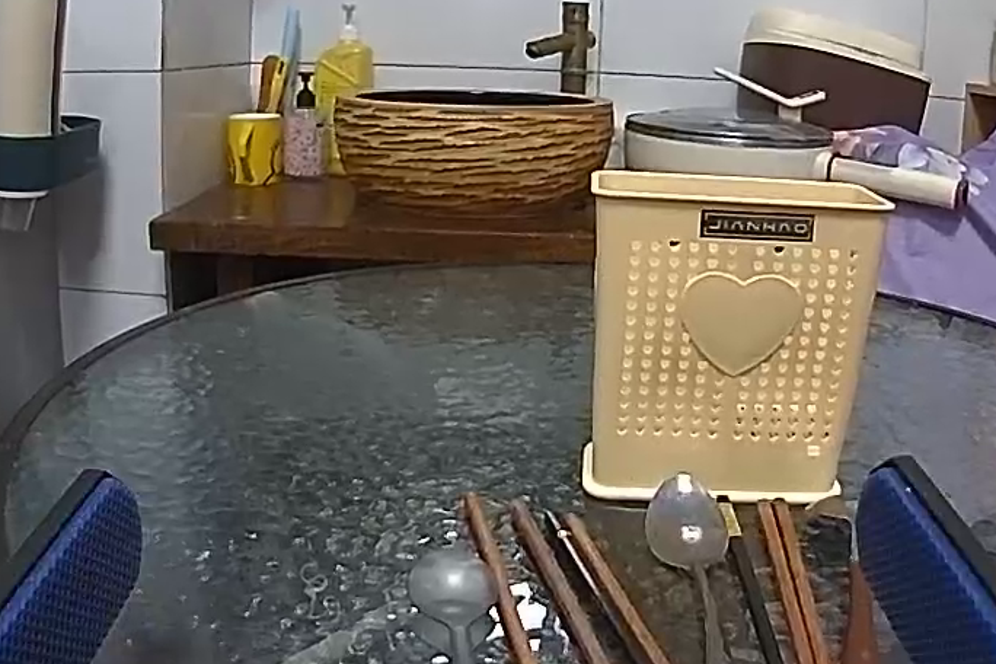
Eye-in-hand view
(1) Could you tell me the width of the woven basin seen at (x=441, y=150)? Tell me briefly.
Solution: Maybe 0.149 metres.
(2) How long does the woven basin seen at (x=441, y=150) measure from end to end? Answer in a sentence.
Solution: It measures roughly 0.347 metres.
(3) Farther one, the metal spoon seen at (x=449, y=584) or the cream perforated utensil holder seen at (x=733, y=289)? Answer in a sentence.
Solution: The more distant is the cream perforated utensil holder.
